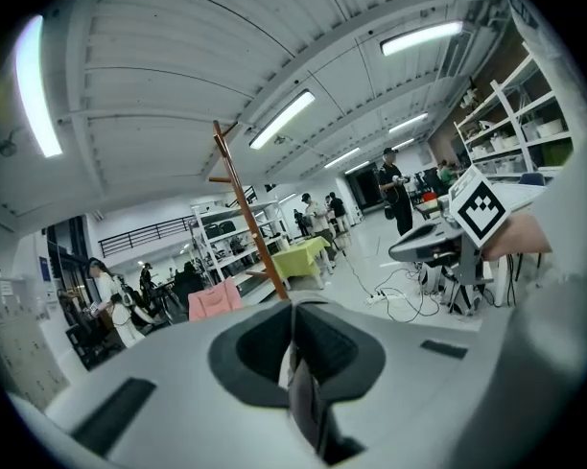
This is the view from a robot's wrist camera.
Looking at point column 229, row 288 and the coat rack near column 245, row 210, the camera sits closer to the coat rack near column 245, row 210.
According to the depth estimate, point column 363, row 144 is 3.8 m from the camera.
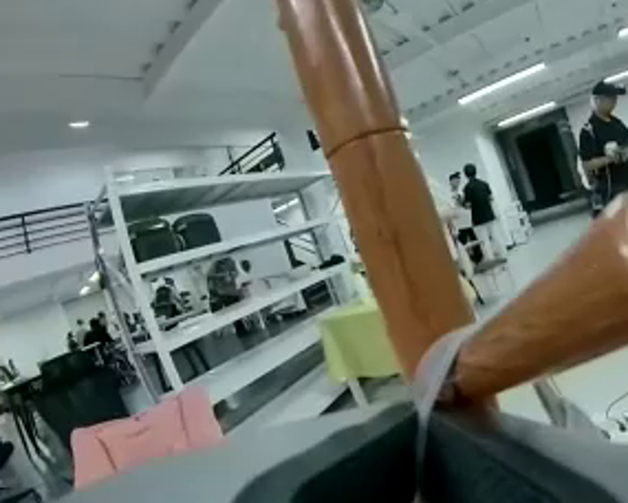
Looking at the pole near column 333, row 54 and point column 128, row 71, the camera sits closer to the pole near column 333, row 54.
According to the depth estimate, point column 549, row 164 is 3.9 m from the camera.
